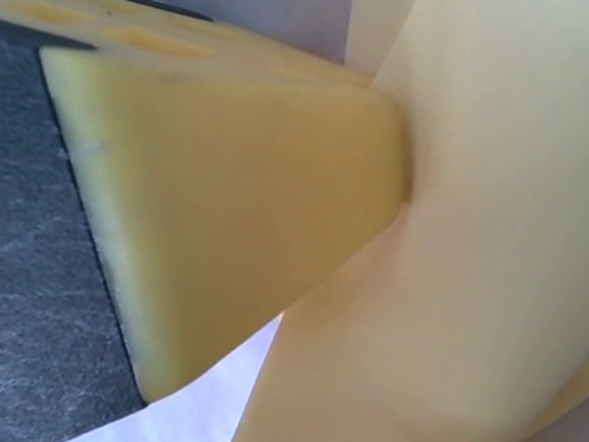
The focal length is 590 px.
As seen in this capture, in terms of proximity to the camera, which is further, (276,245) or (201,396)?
(201,396)

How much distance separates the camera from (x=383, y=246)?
7.5 cm

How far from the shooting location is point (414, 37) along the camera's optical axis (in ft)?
0.229

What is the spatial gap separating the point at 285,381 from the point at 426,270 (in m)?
0.032

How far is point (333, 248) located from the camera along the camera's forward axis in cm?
6.8

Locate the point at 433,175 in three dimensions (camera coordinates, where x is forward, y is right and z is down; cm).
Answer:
(6.9, 1.6, -0.5)

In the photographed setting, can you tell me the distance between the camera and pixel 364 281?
0.255 ft

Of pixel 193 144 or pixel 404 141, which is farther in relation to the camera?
pixel 404 141

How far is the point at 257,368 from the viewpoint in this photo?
0.116 m

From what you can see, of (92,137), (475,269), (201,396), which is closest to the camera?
(92,137)

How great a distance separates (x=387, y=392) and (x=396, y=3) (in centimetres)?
5.0

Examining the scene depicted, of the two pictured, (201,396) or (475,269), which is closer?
(475,269)

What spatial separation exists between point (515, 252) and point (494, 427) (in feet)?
0.075

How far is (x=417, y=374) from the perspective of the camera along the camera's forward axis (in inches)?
2.90

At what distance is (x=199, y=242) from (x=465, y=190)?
3.1cm

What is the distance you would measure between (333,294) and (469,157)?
2.8cm

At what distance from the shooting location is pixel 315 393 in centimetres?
8.6

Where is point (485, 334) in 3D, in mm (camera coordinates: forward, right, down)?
(67, 23, 13)

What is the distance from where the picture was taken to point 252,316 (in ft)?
0.204

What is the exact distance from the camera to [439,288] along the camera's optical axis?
0.070 metres

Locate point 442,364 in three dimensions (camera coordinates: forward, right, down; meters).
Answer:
(0.071, 0.018, 0.018)

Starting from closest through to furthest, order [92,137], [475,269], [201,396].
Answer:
[92,137]
[475,269]
[201,396]
